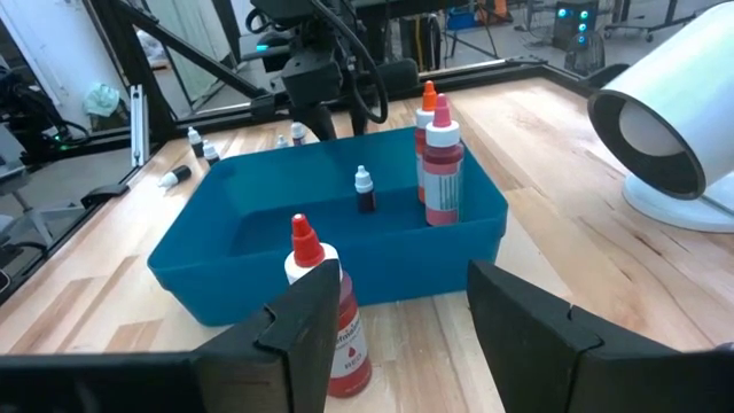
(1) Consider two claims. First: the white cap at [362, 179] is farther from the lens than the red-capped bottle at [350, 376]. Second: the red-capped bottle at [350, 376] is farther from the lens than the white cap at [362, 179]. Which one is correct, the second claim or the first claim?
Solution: The first claim
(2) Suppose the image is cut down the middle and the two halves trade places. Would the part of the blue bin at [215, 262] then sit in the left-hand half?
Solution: No
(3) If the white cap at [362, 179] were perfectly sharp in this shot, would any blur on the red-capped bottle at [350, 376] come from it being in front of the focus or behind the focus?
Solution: In front of the focus
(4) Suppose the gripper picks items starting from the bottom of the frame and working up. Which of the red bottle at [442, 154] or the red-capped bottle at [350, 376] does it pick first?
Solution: The red-capped bottle
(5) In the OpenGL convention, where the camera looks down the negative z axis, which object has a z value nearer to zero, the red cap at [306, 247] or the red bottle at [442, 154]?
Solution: The red cap
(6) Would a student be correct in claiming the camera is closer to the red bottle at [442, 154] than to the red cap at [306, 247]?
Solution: No
